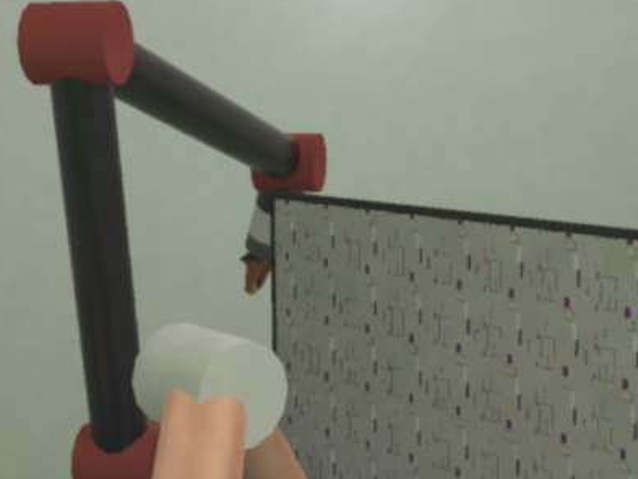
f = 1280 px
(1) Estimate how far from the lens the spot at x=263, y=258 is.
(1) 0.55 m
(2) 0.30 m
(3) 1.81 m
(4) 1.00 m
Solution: 3
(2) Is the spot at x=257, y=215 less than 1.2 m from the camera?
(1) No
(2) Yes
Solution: 1
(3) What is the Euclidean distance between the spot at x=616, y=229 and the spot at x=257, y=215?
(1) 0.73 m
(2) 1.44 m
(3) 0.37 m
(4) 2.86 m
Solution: 1
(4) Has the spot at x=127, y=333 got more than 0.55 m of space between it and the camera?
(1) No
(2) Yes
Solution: 2
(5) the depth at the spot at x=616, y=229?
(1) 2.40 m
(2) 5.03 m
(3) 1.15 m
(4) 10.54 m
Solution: 3
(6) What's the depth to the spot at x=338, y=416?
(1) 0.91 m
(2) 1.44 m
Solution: 2
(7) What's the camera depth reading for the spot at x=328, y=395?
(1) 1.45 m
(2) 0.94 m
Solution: 1
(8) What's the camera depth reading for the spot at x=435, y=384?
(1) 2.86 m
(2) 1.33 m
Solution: 2
